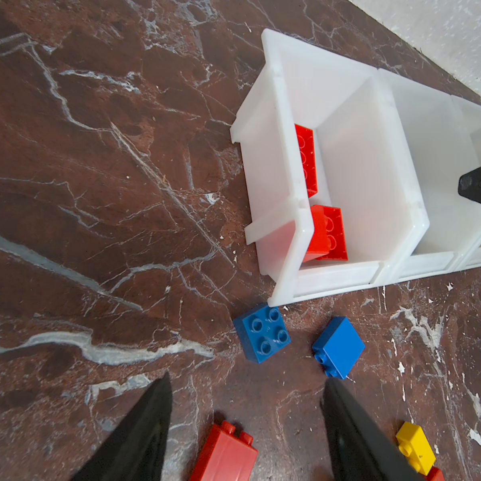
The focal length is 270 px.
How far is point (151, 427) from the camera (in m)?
0.077
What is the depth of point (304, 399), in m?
0.225
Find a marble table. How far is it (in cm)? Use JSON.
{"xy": [31, 209], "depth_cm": 17.3}
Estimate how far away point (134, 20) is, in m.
0.239
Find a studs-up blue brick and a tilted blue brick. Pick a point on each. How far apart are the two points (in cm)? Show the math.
Studs-up blue brick: at (261, 333), depth ≈ 20.1 cm
Tilted blue brick: at (337, 347), depth ≈ 23.2 cm
Offset in the image plane ≈ 7.0 cm
Depth offset = 23.2 - 20.1 = 3.1 cm
Straight-line distance = √(offset in the image plane² + depth offset²) = √(7.0² + 3.1²) = 7.7 cm
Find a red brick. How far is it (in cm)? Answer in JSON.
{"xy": [223, 453], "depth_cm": 17.4}
